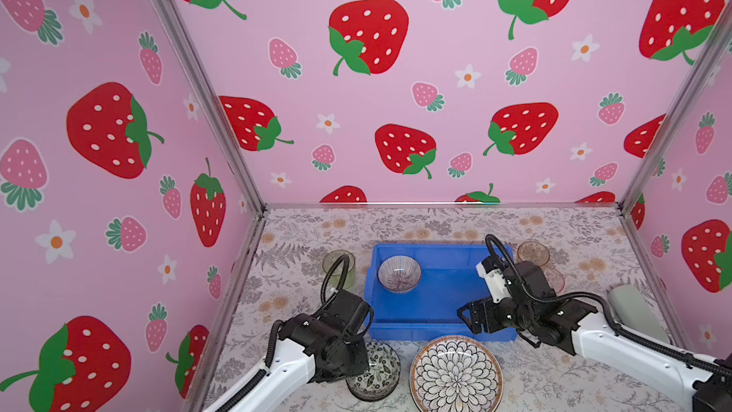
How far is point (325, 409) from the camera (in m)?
0.850
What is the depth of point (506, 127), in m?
1.068
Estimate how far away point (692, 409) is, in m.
0.445
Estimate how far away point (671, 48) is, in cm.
90.1
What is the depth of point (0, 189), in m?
0.509
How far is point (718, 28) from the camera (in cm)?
85.4
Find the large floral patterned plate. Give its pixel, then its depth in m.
(457, 382), 0.867 m
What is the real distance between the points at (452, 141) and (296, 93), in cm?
43.5
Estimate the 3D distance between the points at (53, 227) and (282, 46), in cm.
58.3
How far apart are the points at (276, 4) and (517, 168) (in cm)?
74.6
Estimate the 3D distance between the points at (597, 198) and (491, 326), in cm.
74.9
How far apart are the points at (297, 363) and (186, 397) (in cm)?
57.4
